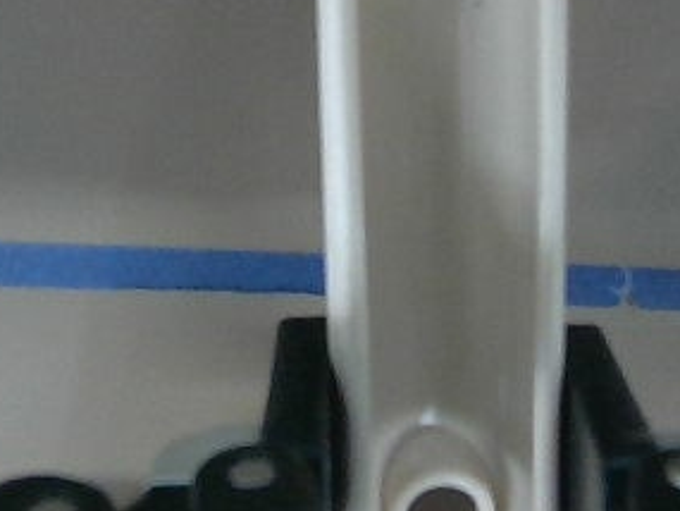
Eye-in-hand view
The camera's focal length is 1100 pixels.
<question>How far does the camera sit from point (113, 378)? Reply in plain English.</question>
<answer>Looking through the camera, point (113, 378) is about 23.0 centimeters away.</answer>
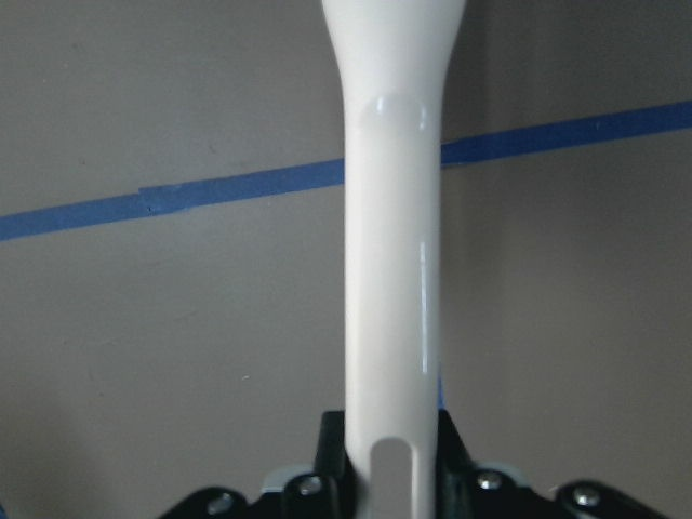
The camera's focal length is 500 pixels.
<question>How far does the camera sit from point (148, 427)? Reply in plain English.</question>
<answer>Looking through the camera, point (148, 427) is about 24.2 centimeters away.</answer>
